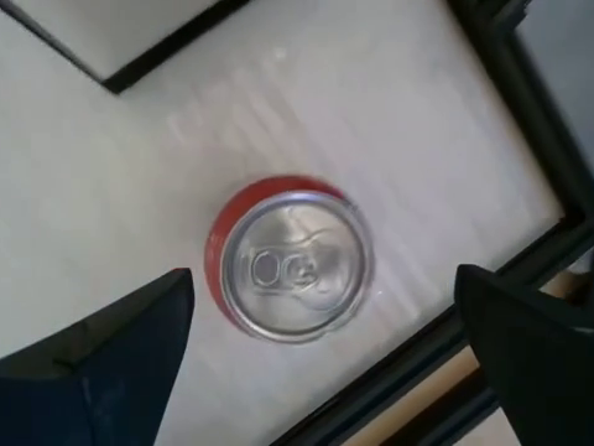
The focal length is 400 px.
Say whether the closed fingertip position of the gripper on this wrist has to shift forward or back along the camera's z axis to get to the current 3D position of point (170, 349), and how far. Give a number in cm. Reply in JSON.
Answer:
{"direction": "back", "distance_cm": 2.1}

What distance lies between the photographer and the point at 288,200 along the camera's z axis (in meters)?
0.14

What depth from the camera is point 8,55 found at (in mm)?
221

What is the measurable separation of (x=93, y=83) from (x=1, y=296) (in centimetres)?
13.9

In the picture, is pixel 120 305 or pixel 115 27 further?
pixel 115 27

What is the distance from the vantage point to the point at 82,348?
0.204 ft

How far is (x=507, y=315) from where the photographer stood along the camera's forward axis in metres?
0.09

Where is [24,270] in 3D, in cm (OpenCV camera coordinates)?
(-16.4, 2.9, 23.6)

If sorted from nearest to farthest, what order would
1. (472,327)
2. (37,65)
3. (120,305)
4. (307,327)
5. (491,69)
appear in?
(120,305) < (472,327) < (307,327) < (37,65) < (491,69)

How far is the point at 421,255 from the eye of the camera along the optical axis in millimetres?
285

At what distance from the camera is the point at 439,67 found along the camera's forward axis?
10.69 inches

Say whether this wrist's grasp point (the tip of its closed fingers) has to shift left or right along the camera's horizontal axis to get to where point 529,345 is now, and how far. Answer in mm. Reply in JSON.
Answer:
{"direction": "right", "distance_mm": 38}

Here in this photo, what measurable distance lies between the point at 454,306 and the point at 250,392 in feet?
0.52

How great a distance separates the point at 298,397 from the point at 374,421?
2.29 inches

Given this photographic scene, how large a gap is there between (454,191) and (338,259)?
0.571ft

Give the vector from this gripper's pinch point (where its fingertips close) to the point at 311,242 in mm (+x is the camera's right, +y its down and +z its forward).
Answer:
(-3, -11, 32)

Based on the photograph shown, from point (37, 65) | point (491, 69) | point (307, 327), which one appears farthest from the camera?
point (491, 69)

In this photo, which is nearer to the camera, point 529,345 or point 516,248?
point 529,345

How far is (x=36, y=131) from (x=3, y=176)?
1.28 inches

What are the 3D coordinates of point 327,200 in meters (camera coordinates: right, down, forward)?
(0.011, -0.008, 0.142)

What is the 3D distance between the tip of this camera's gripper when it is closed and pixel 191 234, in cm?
16.2

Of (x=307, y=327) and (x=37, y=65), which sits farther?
(x=37, y=65)

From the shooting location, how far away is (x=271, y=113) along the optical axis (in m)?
0.25

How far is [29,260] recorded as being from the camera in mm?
235

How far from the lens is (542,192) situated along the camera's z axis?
0.978ft

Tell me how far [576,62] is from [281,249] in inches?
11.16

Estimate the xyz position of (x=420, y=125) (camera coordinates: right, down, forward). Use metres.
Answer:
(0.083, -0.066, 0.273)
